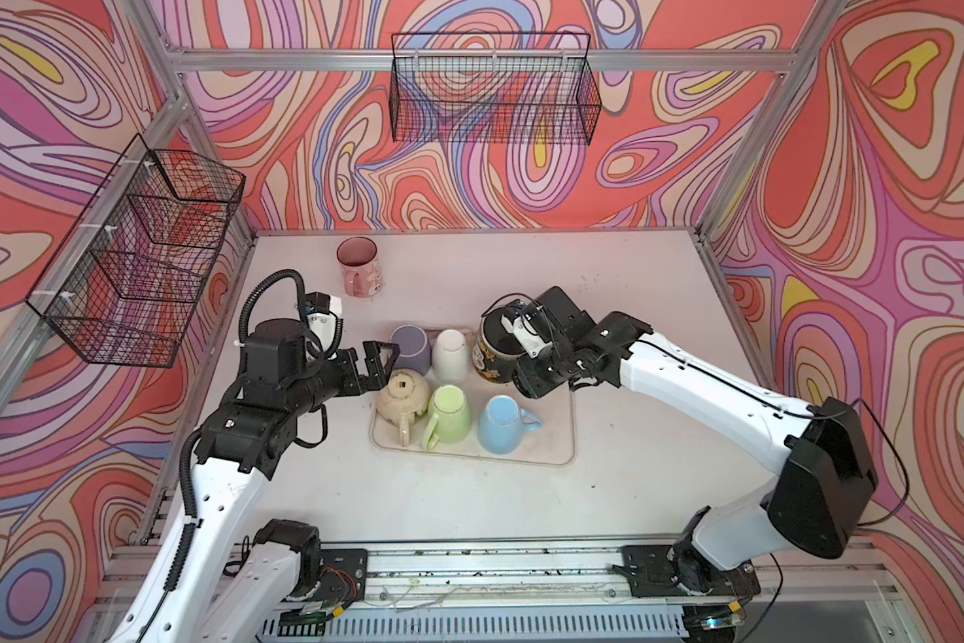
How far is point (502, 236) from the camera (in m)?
1.248
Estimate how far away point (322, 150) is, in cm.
108.6
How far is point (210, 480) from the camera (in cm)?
46.8
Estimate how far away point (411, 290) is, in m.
1.114
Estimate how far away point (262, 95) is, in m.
0.987
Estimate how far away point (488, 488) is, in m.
0.847
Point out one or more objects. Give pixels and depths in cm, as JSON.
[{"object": "green mug", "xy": [449, 419], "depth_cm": 82.5}]
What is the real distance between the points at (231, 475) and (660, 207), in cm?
112.8
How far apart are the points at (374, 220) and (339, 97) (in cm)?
34.2
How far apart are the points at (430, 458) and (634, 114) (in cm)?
82.3
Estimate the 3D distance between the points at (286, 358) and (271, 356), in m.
0.025
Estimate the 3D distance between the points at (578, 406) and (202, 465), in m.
0.671
